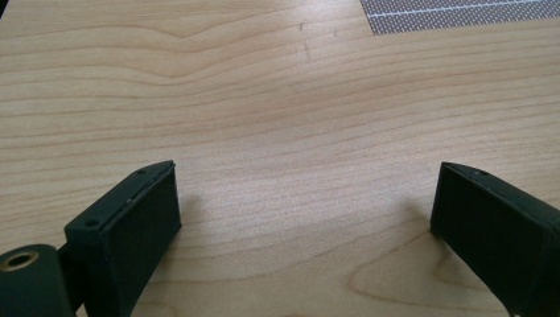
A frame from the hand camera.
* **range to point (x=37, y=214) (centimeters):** 10.1
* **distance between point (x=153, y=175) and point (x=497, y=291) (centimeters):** 9.1
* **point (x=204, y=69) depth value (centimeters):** 12.9
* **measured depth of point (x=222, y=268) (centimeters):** 9.4
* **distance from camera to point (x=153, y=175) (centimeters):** 7.8
